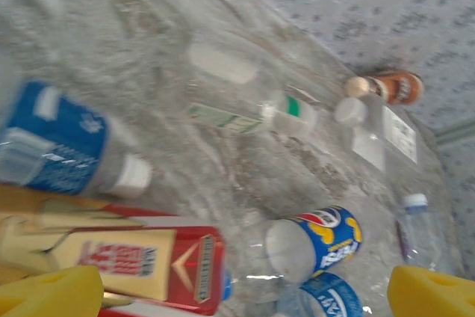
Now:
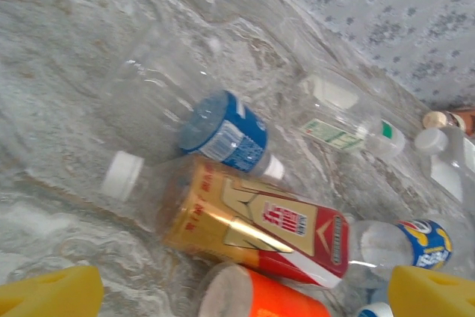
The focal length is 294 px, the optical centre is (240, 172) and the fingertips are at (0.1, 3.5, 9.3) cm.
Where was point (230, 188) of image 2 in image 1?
[16, 235]
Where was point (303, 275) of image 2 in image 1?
out of view
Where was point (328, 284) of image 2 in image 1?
out of view
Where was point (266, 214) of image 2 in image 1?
[85, 260]
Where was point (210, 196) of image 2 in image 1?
out of view
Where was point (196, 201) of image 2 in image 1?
out of view
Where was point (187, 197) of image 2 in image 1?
out of view
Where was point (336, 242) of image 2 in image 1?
[204, 272]
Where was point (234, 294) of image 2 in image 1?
out of view
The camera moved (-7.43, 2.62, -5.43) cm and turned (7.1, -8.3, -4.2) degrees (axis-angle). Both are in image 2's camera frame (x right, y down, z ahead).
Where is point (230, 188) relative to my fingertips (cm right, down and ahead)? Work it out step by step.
In image 1: (16, 235)
Lens distortion: small
Corrected for the turn = (16, 235) rotated by (-7.1, 8.3, 4.2) degrees = (67, 252)
Shift in x = 67 − 230 = -163 px
Pixels from centre = 67 − 240 = -173 px
Depth = (focal length × move right − pixels from centre × move ahead) ÷ shift = (294 × (-7.43) − (-173) × (-5.43)) ÷ (-163) = (-2184.42 − 939.39) ÷ (-163) = -3123.81 ÷ (-163) = 19.2 cm
Right of the camera = (x − centre x) × depth ÷ focal length = (230 − 240) × 19.2 ÷ 294 = -0.7 cm
Down from the camera = (y − centre y) × depth ÷ focal length = (188 − 172) × 19.2 ÷ 294 = 1.0 cm
From the fingertips = (right, down, depth) − fingertips = (-0.7, 1.0, 19.2) − (0.1, 3.5, 9.3) = (-0.8, -2.5, 9.9) cm
Is that point where the fingertips would close? no
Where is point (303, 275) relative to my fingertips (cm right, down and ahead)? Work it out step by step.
In image 1: out of view, so can't triangulate
Estimated depth ≈ 20.7 cm
Right of the camera = (x − centre x) × depth ÷ focal length = (303 − 240) × 20.7 ÷ 294 = 4.4 cm
Down from the camera = (y − centre y) × depth ÷ focal length = (275 − 172) × 20.7 ÷ 294 = 7.3 cm
From the fingertips = (right, down, depth) − fingertips = (4.4, 7.3, 20.7) − (0.1, 3.5, 9.3) = (4.3, 3.8, 11.4) cm
Is that point where the fingertips would close? no
